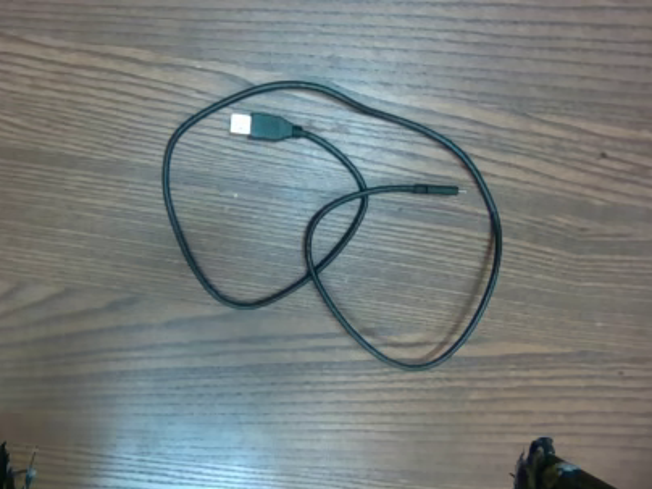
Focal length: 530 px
49 cm forward along the gripper axis — would that still leave it short of the USB plug near 262,126? Write 1 for yes and 0 for no.
=> 0
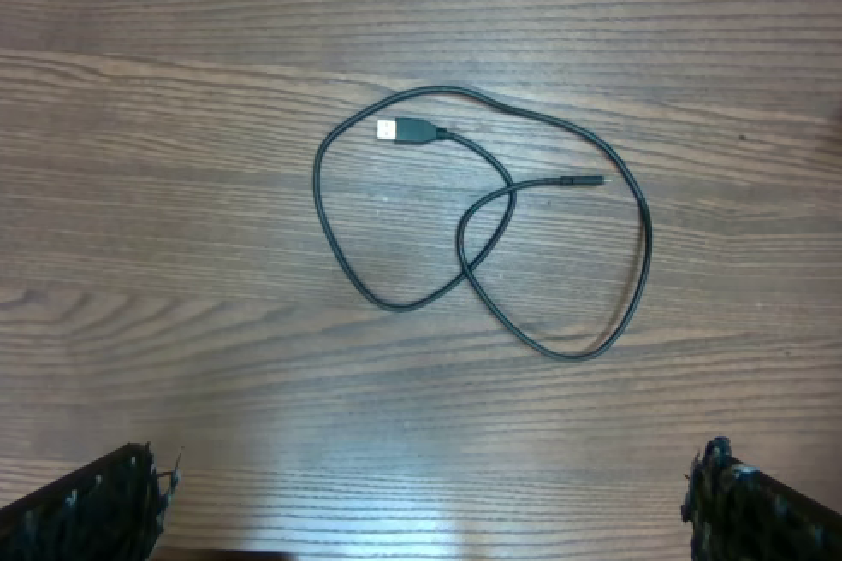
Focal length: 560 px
50 cm forward along the gripper axis — would that still leave it short of the USB plug near 409,130? Write 1 for yes and 0 for no.
=> 0
